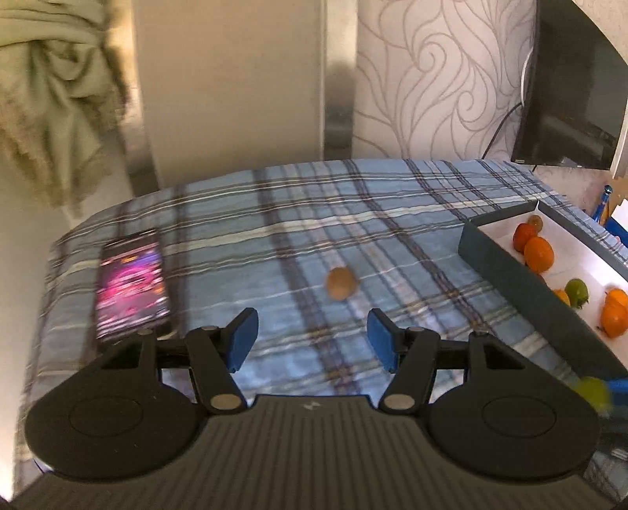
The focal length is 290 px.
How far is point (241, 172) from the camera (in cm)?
36.5
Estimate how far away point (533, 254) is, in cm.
24.2
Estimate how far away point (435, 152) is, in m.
0.614
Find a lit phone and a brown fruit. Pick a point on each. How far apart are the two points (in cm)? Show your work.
Lit phone: at (131, 283), depth ≈ 23.3 cm
Brown fruit: at (342, 283), depth ≈ 23.1 cm
Gap in the image plane ≈ 19.1 cm
Depth gap = 23.3 − 23.1 = 0.2 cm
Total distance = √(gap in the image plane² + depth gap²) = √(19.1² + 0.2²) = 19.1 cm
